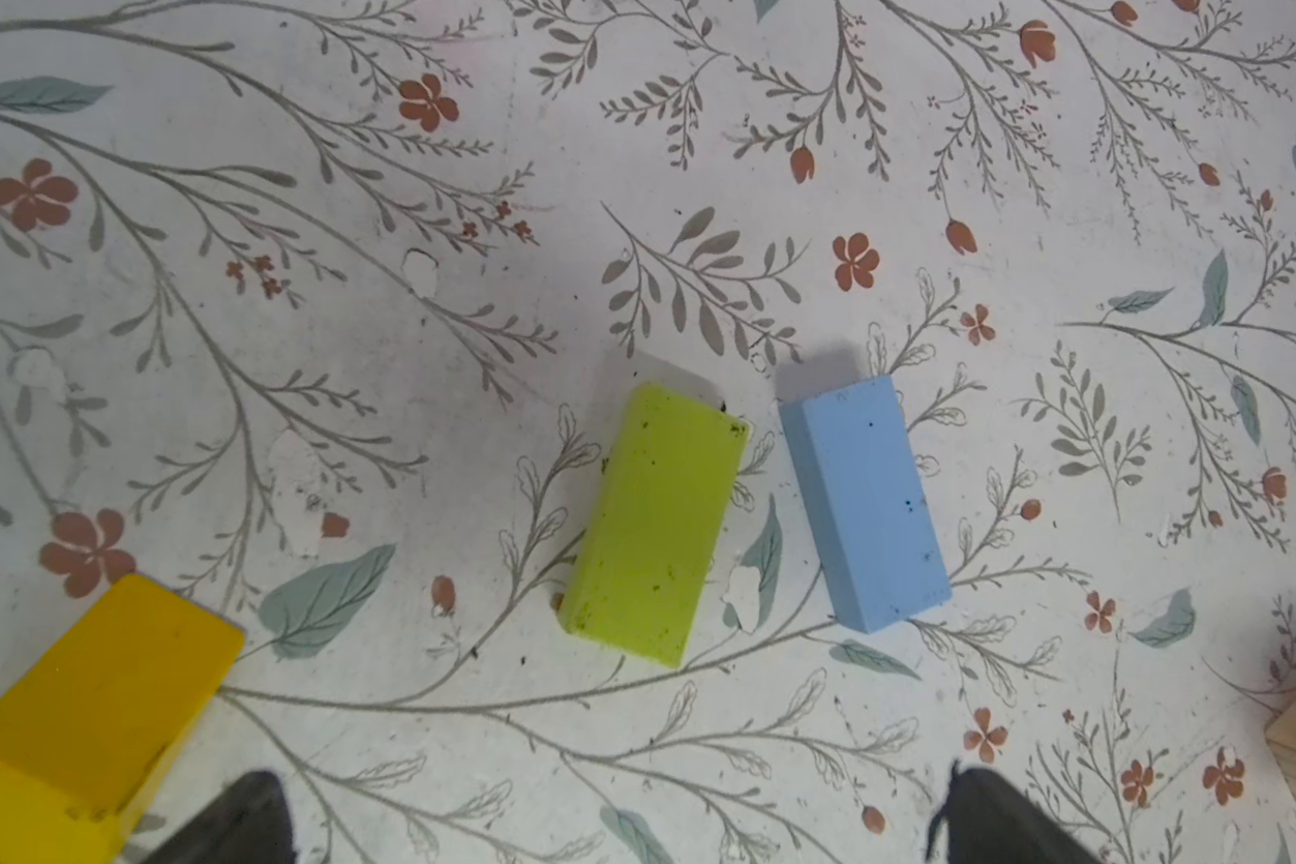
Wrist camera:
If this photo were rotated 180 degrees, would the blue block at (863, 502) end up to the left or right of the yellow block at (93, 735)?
Left
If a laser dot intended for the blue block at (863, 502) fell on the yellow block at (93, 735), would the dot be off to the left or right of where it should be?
Left
